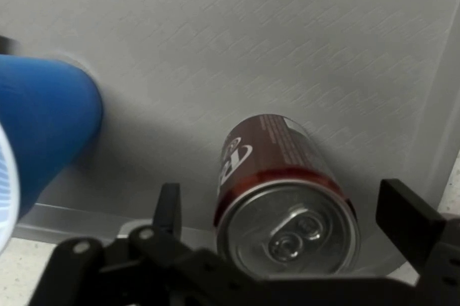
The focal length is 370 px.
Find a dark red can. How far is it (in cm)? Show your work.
Pixel: (282, 188)
Endpoints: (218, 198), (342, 191)
Apparent size = sqrt((342 - 218)^2 + (198 - 191)^2) = 124 px
Physical size: about 4.7 cm
Depth = focal length * physical size / apparent size = 370 * 4.7 / 124 = 14.0 cm
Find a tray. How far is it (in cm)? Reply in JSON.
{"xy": [287, 53], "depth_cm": 21.7}
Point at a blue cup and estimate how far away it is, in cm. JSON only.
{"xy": [16, 124], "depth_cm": 12.9}
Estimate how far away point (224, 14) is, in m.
0.213
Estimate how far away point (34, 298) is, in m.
0.085
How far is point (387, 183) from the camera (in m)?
0.151
